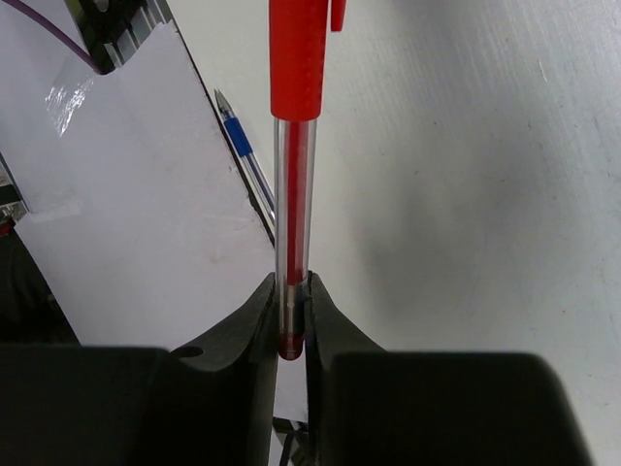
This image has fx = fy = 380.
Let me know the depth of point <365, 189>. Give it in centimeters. Somewhere near 25.1 cm.
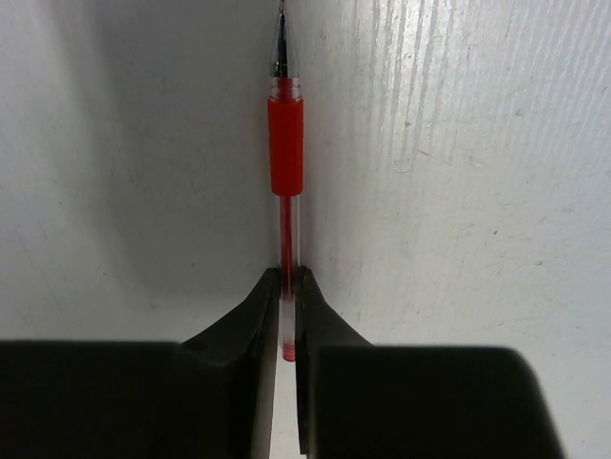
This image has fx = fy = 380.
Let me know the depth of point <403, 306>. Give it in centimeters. Somewhere near 15.9 cm.
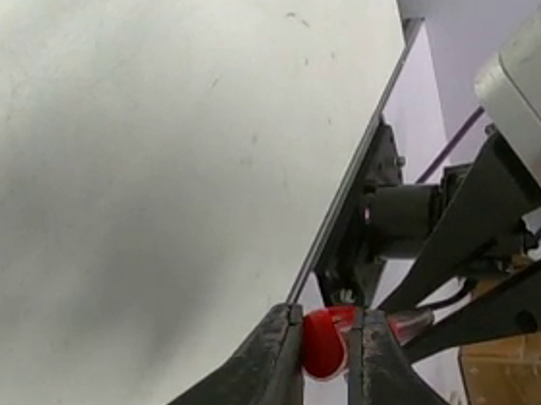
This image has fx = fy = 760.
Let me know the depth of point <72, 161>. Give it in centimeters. Somewhere near 32.2 cm.
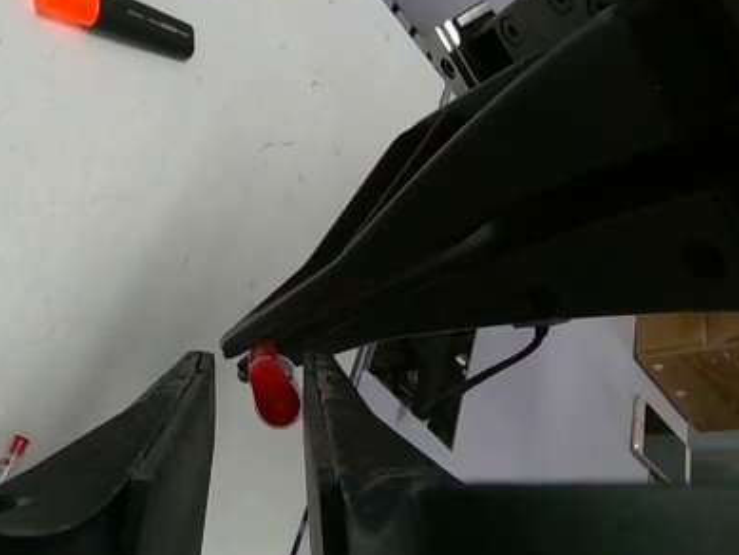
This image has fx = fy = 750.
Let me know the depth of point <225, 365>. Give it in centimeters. Somewhere near 45.2 cm.
